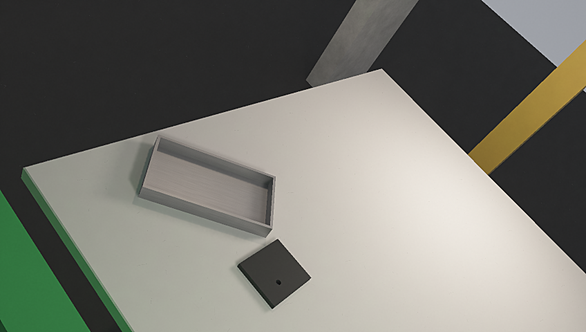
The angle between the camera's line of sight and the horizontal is 40°.
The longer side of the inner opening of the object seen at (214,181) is 222 mm.
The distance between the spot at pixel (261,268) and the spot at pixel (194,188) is 186 mm.
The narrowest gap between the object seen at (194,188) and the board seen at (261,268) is 15 mm.
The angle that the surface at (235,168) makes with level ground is 89°.
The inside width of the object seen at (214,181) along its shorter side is 117 mm.
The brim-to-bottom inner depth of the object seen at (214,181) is 24 mm.
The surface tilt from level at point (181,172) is 0°.
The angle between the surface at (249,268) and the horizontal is 0°.
